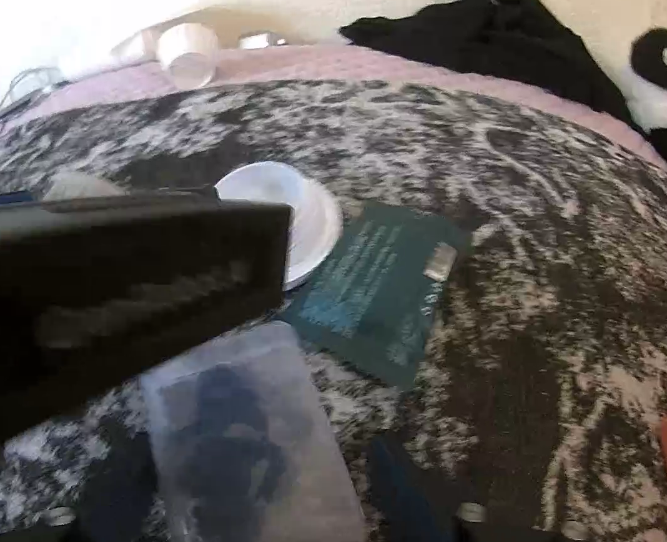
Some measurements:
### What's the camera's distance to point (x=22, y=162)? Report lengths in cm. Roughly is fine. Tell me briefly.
It's 24 cm away.

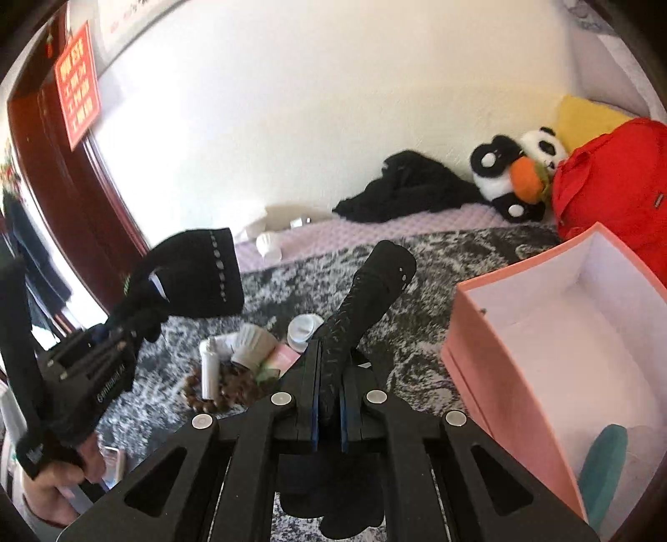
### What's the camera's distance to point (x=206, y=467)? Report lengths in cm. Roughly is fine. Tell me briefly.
It's 5 cm away.

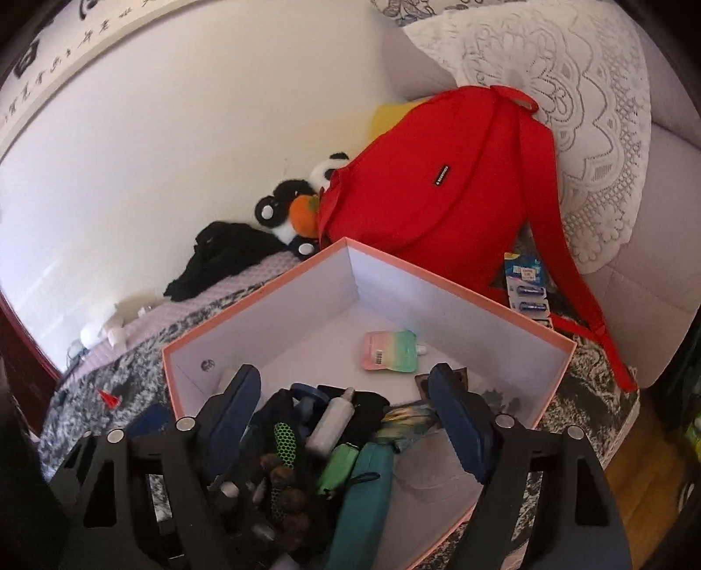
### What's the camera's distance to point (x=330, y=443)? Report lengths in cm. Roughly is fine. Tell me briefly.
It's 24 cm away.

